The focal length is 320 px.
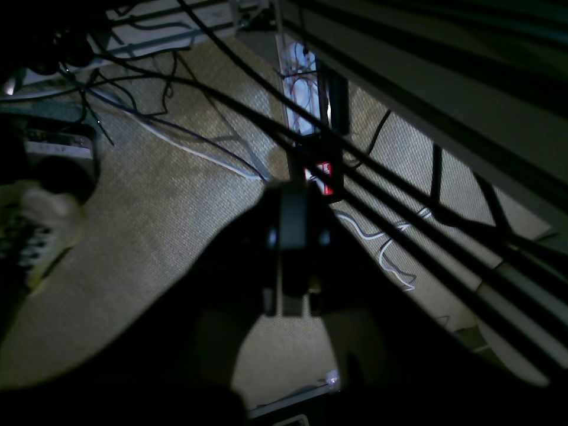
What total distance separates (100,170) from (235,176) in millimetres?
237

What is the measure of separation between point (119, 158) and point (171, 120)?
0.112m

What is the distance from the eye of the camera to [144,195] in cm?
60.9

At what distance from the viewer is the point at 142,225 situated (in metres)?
0.644

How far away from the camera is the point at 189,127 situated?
0.571m

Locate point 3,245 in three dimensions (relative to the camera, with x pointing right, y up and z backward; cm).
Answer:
(-46.9, -5.5, -54.1)

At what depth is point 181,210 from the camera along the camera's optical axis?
649 millimetres

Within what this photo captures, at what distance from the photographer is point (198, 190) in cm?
63.7

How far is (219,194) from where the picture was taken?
65.2 cm

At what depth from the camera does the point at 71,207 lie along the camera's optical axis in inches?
22.22

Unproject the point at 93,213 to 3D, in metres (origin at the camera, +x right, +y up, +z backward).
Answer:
(-0.355, -0.002, -0.605)

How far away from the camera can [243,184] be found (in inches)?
25.77

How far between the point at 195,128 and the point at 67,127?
0.197 m

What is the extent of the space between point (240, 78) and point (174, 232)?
1.093 feet

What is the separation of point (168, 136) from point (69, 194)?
0.639ft

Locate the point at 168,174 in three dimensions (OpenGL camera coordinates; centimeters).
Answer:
(-21.4, 7.2, -60.0)

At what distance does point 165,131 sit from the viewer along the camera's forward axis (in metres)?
0.565

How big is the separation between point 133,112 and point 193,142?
0.108 m
